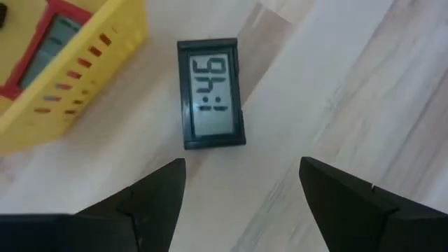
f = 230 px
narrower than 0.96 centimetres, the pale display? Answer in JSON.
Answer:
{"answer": false}
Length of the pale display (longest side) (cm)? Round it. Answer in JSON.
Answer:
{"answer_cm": 5}
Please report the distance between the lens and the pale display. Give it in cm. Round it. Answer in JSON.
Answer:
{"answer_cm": 13}
